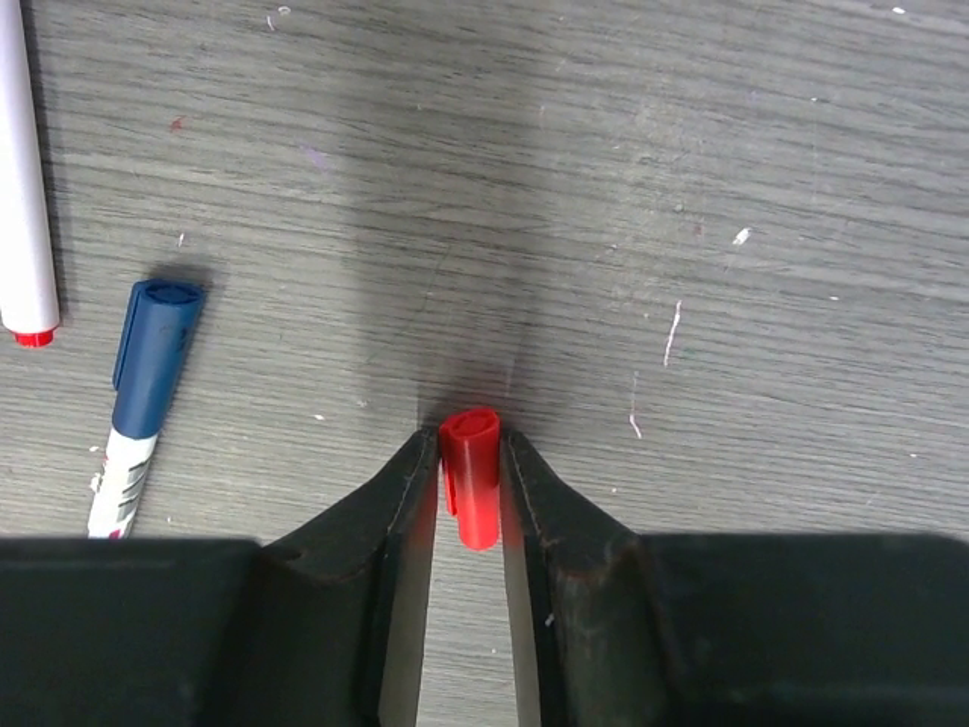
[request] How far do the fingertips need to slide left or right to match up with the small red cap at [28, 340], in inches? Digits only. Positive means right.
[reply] -3.7
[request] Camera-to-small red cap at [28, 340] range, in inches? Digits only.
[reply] 5.0
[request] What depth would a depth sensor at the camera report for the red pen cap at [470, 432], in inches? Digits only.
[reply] 5.5
